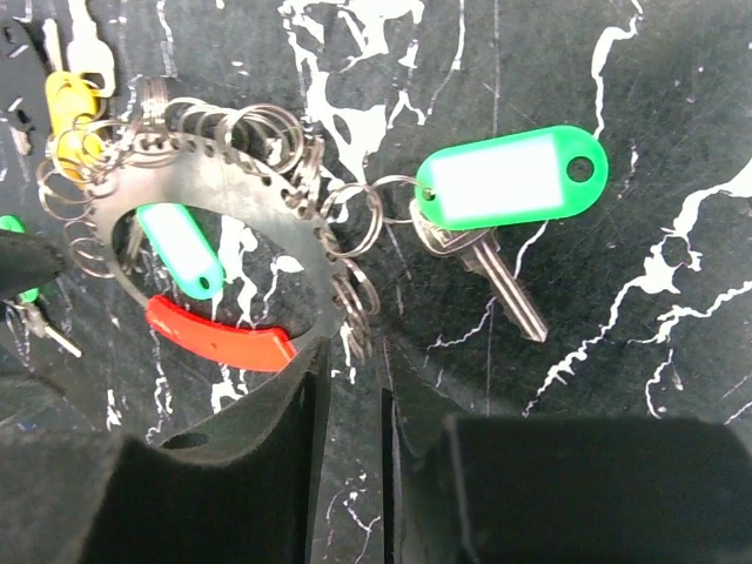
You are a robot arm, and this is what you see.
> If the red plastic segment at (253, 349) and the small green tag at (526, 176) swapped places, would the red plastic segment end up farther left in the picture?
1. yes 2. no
2. no
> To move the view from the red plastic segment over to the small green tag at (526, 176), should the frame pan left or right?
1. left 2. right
2. right
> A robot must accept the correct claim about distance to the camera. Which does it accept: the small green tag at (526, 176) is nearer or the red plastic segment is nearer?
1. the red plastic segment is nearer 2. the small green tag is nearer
2. the small green tag is nearer
